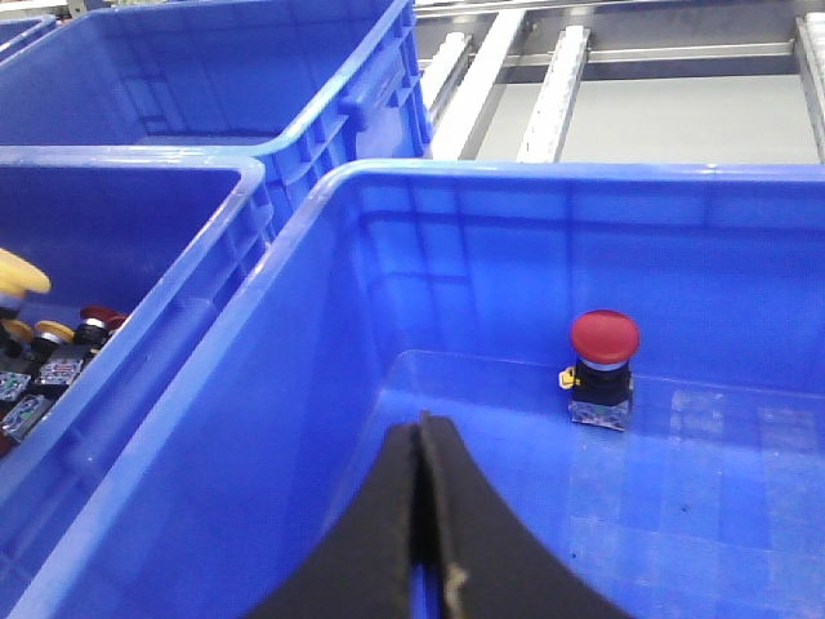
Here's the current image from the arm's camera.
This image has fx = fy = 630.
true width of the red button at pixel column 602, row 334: 3.5cm.
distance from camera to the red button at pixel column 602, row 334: 34.5cm.
